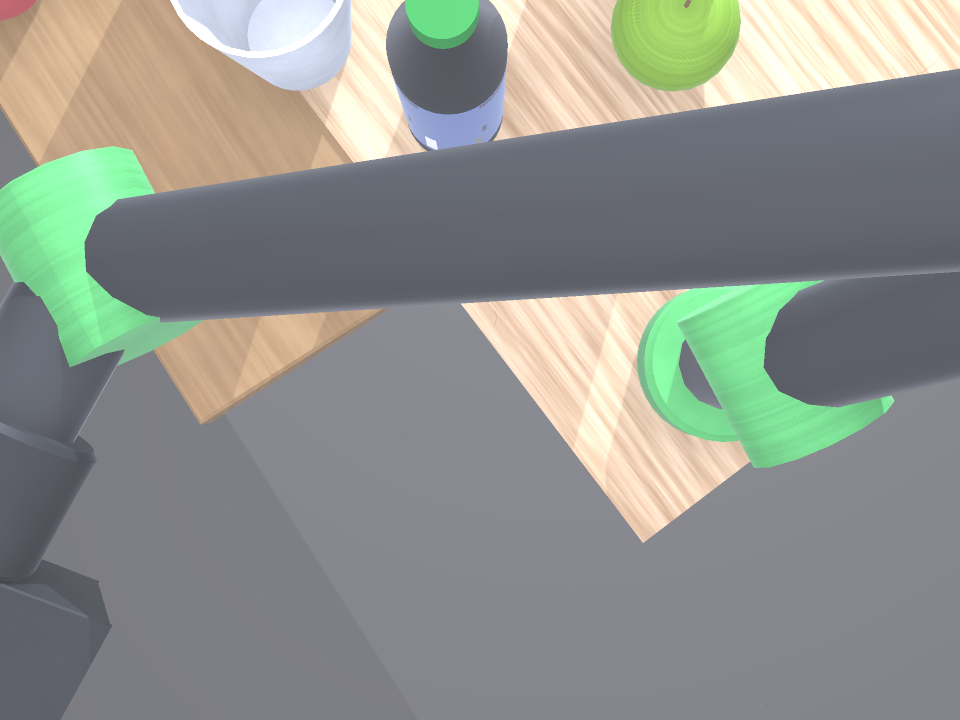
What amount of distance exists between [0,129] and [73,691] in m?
1.267

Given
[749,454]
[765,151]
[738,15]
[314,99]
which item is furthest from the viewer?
[314,99]

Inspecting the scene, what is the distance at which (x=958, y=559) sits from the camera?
1.472 meters

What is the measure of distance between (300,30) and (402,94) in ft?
0.444

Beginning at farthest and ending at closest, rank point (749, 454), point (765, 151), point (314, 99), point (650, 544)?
point (650, 544), point (314, 99), point (749, 454), point (765, 151)

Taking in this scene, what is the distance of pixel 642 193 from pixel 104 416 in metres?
1.333

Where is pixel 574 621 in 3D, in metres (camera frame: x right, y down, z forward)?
(0.133, 0.368, 1.474)

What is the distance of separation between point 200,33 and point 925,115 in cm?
35.7

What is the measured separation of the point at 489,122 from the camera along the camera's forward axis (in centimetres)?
54.8

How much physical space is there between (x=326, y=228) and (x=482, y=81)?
165 millimetres

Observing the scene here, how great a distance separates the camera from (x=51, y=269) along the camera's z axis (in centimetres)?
40.2

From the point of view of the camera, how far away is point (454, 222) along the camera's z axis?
315 mm

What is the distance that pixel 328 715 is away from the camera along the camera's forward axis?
4.838 feet

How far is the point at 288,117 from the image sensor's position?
608mm

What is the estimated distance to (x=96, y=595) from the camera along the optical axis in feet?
1.491

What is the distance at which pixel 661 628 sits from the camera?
4.834ft

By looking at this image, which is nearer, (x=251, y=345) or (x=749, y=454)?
(x=749, y=454)

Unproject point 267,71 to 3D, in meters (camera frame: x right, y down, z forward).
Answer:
(-0.109, -0.148, 0.539)

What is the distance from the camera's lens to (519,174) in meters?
0.305

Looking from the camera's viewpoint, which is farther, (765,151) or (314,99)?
(314,99)

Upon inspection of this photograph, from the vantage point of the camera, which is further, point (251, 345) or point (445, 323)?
point (445, 323)

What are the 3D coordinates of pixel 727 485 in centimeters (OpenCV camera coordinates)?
(34.8, 17.7, 147.5)

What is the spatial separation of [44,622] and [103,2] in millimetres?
370
